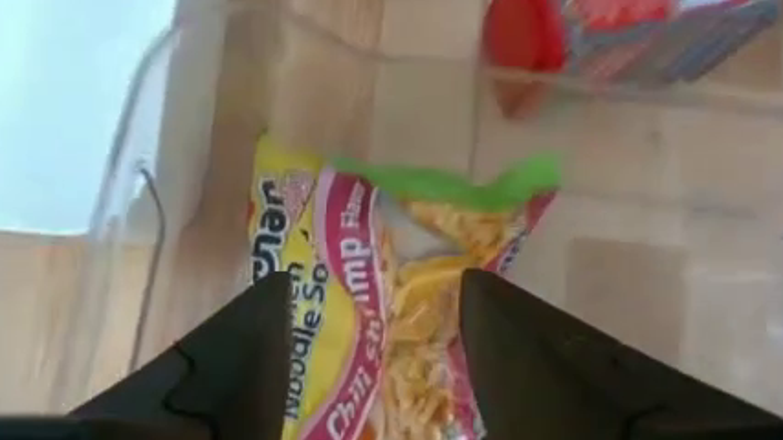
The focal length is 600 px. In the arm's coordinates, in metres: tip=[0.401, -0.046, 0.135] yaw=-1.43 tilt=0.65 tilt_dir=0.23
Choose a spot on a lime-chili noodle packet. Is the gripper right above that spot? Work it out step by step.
Lime-chili noodle packet: pixel (385, 345)
Where the gripper would land: (381, 332)
Error right in the image ≈ 0.002 m
Error up in the image ≈ -0.003 m
Image right, in the arm's axes = (cos(yaw), sin(yaw)) = (cos(-1.43), sin(-1.43)) = (0.140, -0.990)
Image up, in the arm's axes = (-sin(yaw), cos(yaw)) = (0.990, 0.140)
Move = error right × image right + error up × image up = 0.002 × (0.140, -0.990) + (-0.003) × (0.990, 0.140) = (-0.003, -0.002) m
New position = tip + move = (0.401, -0.046) + (-0.003, -0.002) = (0.398, -0.048) m
Length of the move = √((-0.003)² + (-0.002)²) = 0.004 m
Lined up (within 0.02 m)? 0.004 < 0.02, so yes
